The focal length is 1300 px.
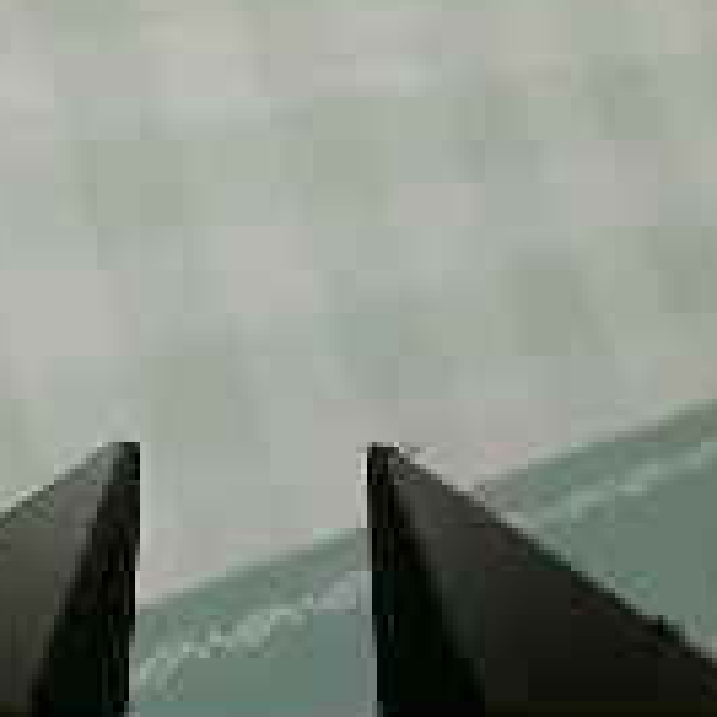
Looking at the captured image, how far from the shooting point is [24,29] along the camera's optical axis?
422 millimetres

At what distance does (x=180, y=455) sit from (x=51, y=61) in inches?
5.45

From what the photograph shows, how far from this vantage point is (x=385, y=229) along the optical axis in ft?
1.556

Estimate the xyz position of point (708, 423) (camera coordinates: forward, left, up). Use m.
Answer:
(0.529, -0.139, -0.026)

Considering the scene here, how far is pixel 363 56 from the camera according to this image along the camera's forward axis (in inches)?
19.21

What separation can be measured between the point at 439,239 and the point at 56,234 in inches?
5.81

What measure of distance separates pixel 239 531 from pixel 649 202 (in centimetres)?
23.4

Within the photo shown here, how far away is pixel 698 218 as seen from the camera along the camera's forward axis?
554mm

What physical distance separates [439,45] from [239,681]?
0.836 feet

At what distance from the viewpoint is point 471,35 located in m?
0.518

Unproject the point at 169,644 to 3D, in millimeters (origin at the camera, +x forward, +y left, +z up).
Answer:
(400, 58, -88)

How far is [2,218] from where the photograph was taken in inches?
15.85

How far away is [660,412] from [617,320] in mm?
39

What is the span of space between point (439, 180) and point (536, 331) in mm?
68

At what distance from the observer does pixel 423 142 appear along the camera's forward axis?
0.493 metres

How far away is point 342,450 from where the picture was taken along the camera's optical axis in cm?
44.5

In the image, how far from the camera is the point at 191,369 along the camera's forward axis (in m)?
0.424

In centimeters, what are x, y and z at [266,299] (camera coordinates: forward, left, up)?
(44.3, 3.1, 2.0)
